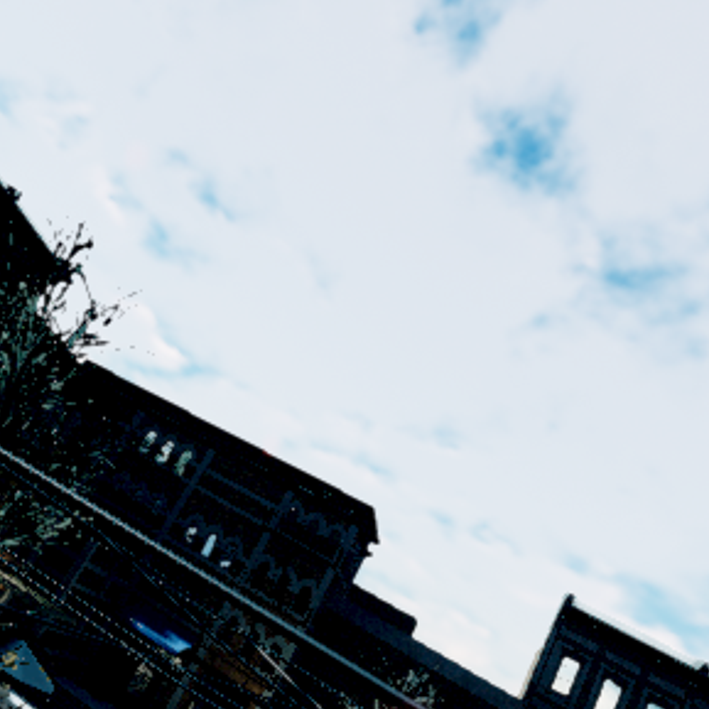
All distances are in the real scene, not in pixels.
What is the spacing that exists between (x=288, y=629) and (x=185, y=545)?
33.1m

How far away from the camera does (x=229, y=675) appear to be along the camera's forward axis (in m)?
30.7

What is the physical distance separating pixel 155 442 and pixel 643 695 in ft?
71.9

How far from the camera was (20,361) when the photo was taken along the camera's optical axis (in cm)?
1434

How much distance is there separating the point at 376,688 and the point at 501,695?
3348 centimetres

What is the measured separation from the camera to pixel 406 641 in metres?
33.2

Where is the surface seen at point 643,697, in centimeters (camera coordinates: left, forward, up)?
(-1056, 3348, -1308)

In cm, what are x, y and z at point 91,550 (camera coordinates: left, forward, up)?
(987, 2793, -717)

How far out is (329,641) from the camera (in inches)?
1321

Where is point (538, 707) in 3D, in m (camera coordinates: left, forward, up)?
(-6.67, 33.26, -13.69)

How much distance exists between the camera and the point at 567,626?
3445 centimetres

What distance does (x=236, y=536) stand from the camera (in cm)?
3300

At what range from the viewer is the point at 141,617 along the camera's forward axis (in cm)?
3057

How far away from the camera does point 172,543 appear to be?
3291 cm

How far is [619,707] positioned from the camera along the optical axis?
33305 mm
